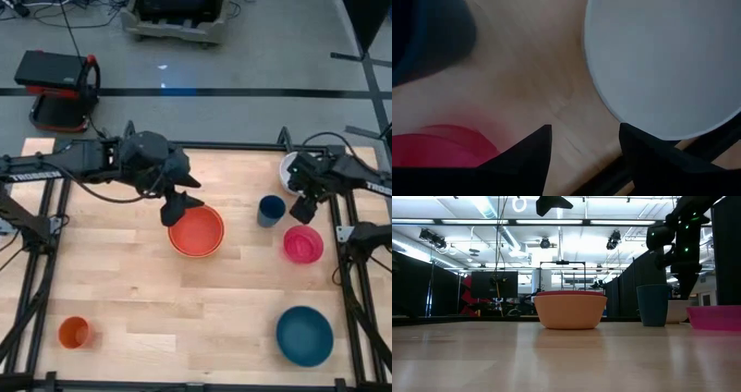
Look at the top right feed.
the pink bowl @ (441, 144) left or right of hand: left
gripper advance needed to reach the pink bowl @ (441, 144): 4.3cm
the pink bowl @ (441, 144) vertical offset from gripper line, gripper frame: down 4.2cm
